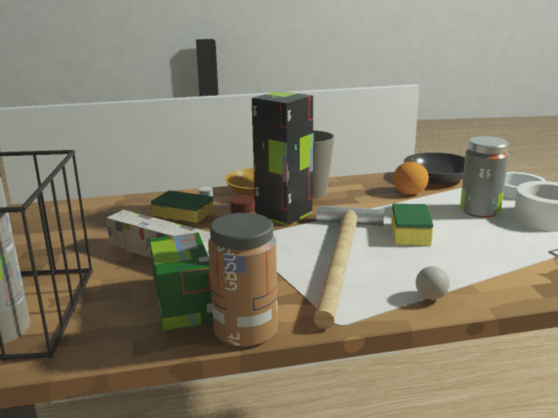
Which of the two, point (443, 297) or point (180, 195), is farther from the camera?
point (180, 195)

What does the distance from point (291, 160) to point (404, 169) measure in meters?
0.249

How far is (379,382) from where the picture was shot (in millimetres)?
1594

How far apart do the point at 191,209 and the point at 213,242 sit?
358mm

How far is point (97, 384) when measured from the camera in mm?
641

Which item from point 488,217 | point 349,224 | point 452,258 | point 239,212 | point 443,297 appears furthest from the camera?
point 488,217

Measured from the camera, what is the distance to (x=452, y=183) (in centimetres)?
117.0

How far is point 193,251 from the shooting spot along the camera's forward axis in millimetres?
755

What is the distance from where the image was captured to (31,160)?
1.299m

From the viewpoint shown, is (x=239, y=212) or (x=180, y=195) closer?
(x=239, y=212)

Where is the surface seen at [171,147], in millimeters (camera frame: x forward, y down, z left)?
(1354, -140, 245)

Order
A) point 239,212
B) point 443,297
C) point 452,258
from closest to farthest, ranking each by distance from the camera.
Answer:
point 239,212, point 443,297, point 452,258

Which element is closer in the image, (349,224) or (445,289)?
(445,289)

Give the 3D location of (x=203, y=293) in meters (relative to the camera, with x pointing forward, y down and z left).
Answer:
(0.706, 0.101, 0.089)

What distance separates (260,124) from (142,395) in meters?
0.928

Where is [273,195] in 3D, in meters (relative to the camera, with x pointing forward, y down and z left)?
(0.986, -0.022, 0.009)

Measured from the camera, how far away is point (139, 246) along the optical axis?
35.04 inches

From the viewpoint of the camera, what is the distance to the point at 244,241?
624mm

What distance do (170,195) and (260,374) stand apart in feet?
2.524

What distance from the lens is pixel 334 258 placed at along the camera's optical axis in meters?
0.822

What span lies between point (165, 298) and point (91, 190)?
73.4 cm

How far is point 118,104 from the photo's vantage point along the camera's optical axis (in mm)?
1294

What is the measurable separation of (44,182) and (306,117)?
0.442m
